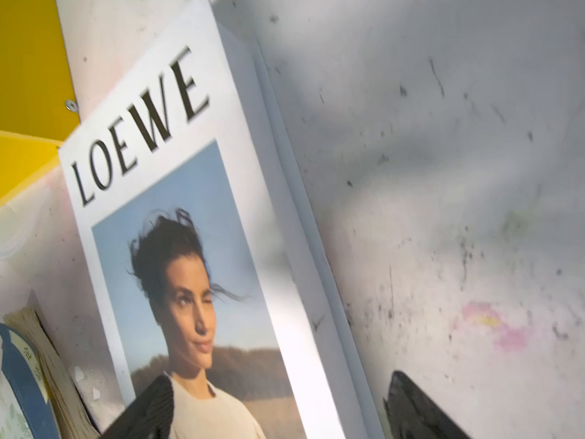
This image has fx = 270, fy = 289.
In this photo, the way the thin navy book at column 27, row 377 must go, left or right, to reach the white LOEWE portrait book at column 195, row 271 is right.
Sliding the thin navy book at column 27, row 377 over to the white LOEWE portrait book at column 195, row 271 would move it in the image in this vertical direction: up.
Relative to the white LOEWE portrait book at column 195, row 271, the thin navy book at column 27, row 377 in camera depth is farther.
